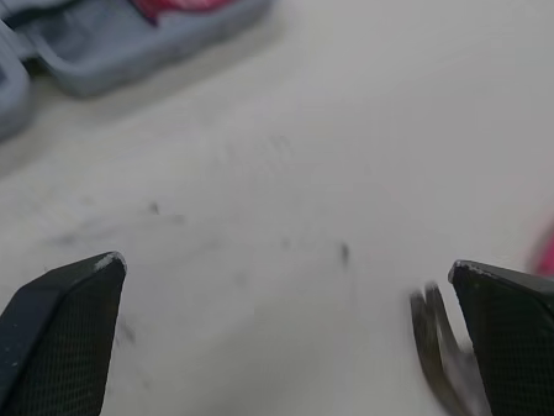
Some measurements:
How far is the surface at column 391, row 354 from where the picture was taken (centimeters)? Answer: 18.6cm
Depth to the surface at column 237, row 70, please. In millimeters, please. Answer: 225mm
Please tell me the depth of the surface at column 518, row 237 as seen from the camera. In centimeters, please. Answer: 22.3cm
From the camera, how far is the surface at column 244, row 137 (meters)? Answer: 0.212m
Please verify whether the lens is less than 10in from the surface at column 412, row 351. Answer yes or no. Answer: Yes
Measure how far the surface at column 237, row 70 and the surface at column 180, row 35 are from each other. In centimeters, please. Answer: 3.1cm
